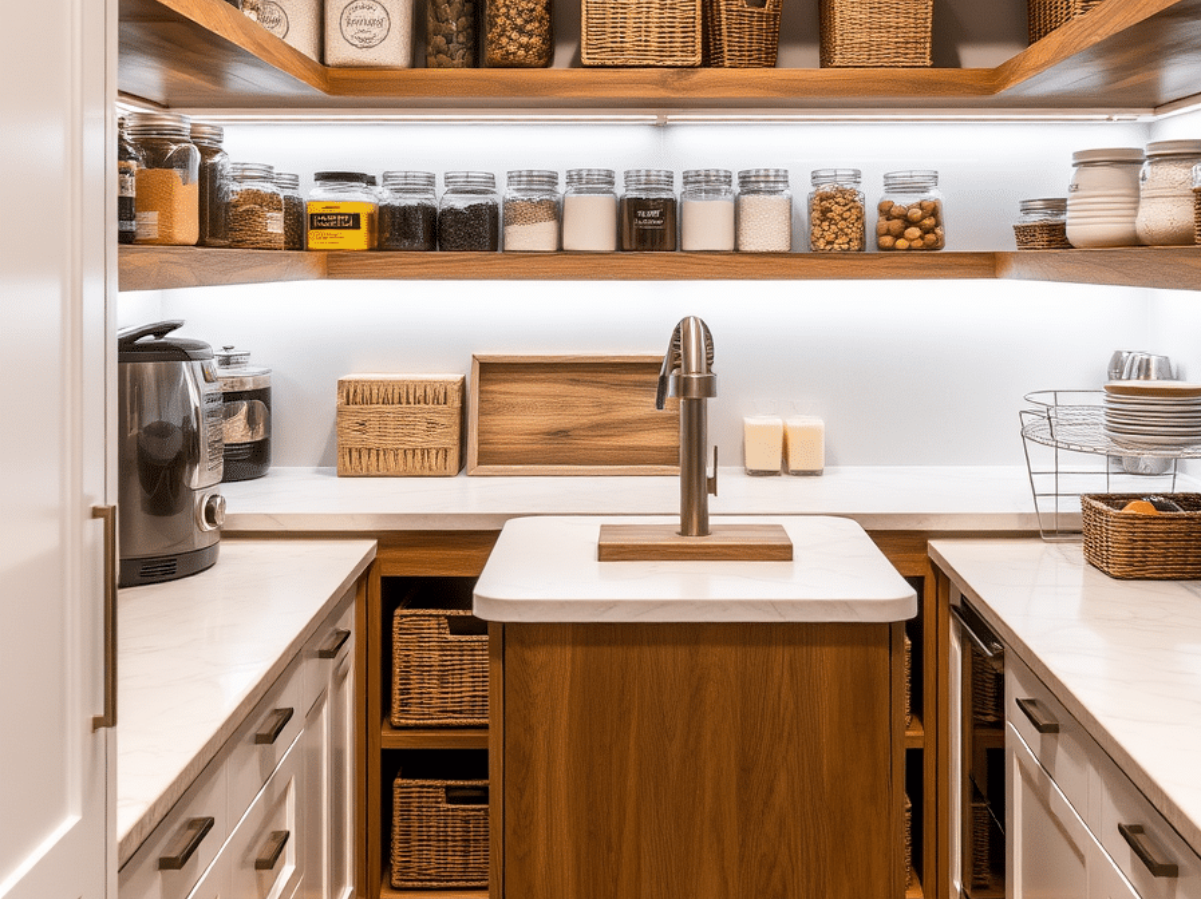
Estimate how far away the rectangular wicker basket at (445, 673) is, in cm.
273.4
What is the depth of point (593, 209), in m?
3.125
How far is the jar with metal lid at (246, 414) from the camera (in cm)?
318.4
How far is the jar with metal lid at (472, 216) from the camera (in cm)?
317.0
